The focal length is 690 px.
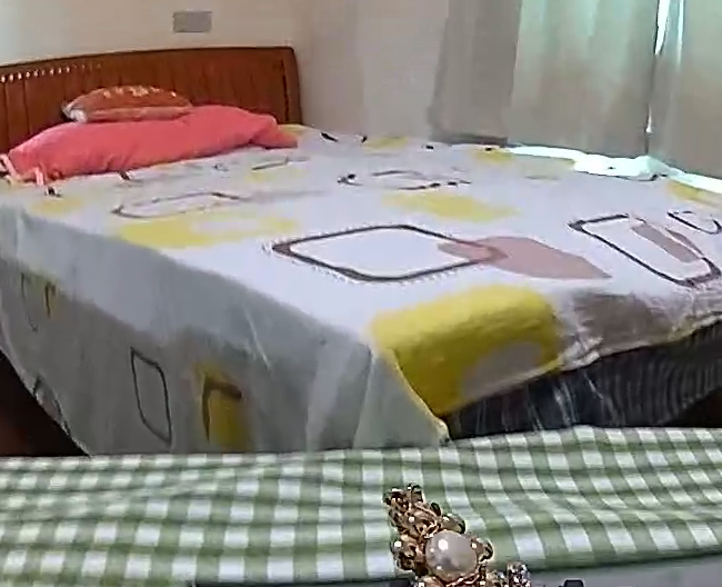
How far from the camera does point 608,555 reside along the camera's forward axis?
13.76 inches

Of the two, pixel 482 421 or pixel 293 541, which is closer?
pixel 293 541

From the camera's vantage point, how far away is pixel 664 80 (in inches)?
66.05

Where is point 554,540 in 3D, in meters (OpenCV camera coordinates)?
(0.109, 0.140, 0.361)

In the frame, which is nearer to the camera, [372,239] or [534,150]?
[372,239]

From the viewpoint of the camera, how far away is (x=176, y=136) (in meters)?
2.060

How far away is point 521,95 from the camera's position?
1944 millimetres

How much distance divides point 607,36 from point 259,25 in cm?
157.9

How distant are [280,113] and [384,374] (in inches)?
98.87

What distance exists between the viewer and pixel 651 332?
31.72 inches

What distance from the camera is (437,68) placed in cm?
223.2

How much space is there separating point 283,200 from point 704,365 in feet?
2.435

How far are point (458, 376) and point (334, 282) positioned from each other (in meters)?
0.163

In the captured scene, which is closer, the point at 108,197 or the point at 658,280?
the point at 658,280

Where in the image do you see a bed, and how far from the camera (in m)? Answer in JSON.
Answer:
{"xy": [378, 272], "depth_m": 0.702}

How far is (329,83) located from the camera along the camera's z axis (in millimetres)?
2770

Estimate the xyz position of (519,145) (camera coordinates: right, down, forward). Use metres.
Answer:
(0.454, -0.454, 1.986)

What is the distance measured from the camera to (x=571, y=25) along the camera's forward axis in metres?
1.807
